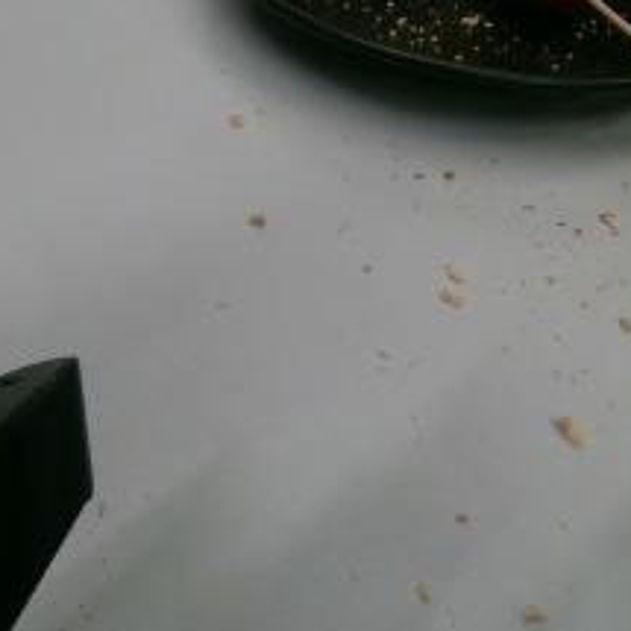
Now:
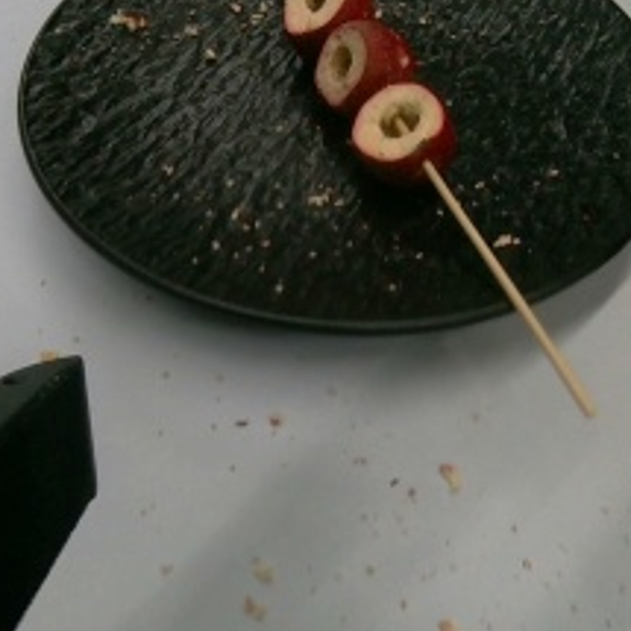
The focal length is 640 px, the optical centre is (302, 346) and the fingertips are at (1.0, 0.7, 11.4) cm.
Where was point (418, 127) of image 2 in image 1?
out of view
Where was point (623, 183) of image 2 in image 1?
out of view
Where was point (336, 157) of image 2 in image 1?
out of view
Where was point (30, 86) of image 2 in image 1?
out of view
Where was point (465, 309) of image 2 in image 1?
[620, 77]
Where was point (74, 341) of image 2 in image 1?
[257, 112]
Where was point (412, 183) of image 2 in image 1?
[557, 6]
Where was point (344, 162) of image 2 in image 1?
[487, 1]
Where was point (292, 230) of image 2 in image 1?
[453, 36]
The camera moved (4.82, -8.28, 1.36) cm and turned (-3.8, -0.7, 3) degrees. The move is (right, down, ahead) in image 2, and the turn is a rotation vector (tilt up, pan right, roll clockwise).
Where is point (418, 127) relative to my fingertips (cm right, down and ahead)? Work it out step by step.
Match in image 1: out of view, so can't triangulate
Estimated depth ≈ 18.2 cm
Right of the camera = (x − centre x) × depth / focal length = (418 − 302) × 18.2 / 640 = 3.3 cm
Down from the camera = (y − centre y) × depth / focal length = (127 − 346) × 18.2 / 640 = -6.2 cm
From the fingertips = (right, down, depth) − fingertips = (3.3, -6.2, 18.2) − (1.0, 0.7, 11.4) = (2.3, -6.9, 6.8) cm
Between the fingers? no
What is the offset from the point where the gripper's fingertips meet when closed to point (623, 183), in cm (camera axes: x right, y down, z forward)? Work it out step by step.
Match in image 1: out of view, so can't triangulate
Estimated depth ≈ 18.5 cm
Right of the camera = (x − centre x) × depth / focal length = (623 − 302) × 18.5 / 640 = 9.3 cm
Down from the camera = (y − centre y) × depth / focal length = (183 − 346) × 18.5 / 640 = -4.7 cm
From the fingertips = (right, down, depth) − fingertips = (9.3, -4.7, 18.5) − (1.0, 0.7, 11.4) = (8.3, -5.4, 7.1) cm
Between the fingers? no
